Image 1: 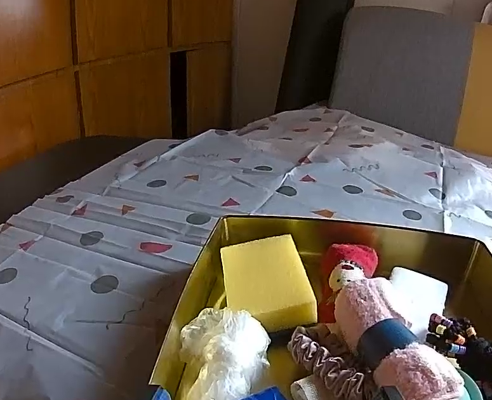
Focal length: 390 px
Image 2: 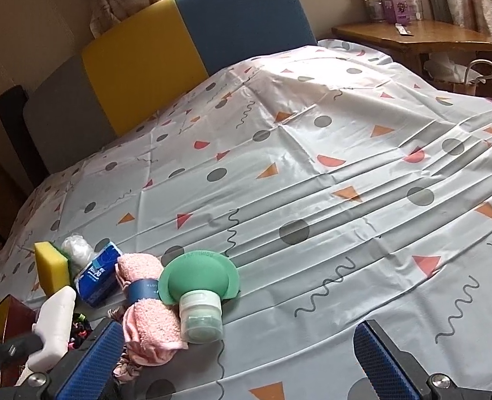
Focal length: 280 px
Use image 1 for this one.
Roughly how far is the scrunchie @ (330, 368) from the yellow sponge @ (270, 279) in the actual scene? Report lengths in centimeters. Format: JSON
{"answer_cm": 10.3}
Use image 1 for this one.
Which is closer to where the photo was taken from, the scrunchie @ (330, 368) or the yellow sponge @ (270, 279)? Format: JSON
{"answer": "scrunchie"}
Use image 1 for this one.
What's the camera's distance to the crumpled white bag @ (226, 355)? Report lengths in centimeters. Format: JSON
{"answer_cm": 23.6}
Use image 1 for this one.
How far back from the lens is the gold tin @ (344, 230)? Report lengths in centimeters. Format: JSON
{"answer_cm": 37.6}
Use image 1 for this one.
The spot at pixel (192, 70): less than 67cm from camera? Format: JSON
{"answer": false}
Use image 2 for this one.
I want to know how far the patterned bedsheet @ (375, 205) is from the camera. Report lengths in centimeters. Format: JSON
{"answer_cm": 26.0}
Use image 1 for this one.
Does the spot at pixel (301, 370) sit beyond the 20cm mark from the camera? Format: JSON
{"answer": true}
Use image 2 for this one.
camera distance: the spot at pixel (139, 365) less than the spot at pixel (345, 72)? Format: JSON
{"answer": true}
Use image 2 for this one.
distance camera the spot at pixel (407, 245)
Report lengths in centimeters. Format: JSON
{"answer_cm": 21.4}
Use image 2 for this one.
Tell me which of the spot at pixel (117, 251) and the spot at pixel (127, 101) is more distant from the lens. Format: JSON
{"answer": "spot at pixel (127, 101)"}
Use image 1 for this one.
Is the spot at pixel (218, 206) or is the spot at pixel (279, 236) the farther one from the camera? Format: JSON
{"answer": "spot at pixel (218, 206)"}
